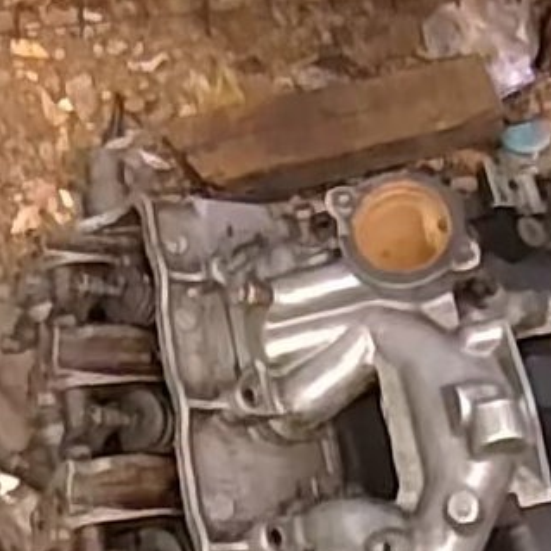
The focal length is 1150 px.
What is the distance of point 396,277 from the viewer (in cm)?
56.8

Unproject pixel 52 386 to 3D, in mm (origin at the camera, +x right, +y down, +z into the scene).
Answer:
(-117, 58, 614)

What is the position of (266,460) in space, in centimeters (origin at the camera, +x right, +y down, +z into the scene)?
(-0.4, 9.4, 59.3)

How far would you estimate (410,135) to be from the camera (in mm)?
1556

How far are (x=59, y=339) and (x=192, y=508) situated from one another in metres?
0.12

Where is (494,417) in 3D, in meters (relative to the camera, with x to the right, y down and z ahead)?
(0.100, 0.065, 0.527)

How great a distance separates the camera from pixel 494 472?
21.47 inches

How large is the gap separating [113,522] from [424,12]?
1174 millimetres

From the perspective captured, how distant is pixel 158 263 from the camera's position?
610 mm

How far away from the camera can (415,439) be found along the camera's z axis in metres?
0.56

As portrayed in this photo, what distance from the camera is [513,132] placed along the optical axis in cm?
159.0

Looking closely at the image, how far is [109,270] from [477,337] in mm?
204

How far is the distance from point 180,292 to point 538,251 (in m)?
0.26

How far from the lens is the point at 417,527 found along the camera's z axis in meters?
0.54

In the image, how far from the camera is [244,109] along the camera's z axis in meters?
1.55

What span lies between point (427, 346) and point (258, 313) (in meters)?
0.09

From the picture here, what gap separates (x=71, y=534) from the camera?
1.920 ft

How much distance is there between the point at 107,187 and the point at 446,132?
939 mm
